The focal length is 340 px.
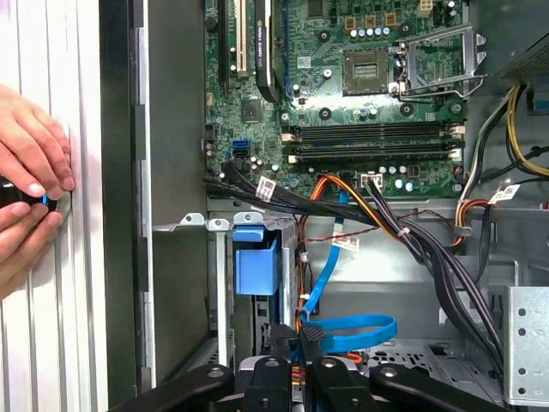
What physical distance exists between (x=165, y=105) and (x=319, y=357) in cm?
21.2

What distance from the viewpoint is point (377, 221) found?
26.9cm

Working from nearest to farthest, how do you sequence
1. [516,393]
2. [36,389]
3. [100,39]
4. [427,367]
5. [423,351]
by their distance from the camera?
[516,393], [100,39], [427,367], [423,351], [36,389]

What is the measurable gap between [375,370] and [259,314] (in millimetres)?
100

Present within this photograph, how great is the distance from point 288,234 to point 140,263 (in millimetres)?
95

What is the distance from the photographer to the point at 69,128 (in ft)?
1.293

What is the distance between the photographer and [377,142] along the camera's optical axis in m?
0.317

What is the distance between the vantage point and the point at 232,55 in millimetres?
336

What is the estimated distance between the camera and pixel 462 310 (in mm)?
213

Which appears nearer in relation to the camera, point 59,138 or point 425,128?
point 425,128

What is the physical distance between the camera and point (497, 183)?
0.312 metres

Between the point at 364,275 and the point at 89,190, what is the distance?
0.320m

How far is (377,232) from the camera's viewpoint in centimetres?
33.8

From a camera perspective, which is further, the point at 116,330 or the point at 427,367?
the point at 427,367

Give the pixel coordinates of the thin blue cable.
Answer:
[350,342]

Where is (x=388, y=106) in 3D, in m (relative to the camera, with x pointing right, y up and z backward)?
(0.108, 0.096, -0.317)

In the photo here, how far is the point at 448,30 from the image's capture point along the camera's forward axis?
0.963ft

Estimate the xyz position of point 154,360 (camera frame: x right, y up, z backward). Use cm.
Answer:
(-6.9, -8.8, -19.9)
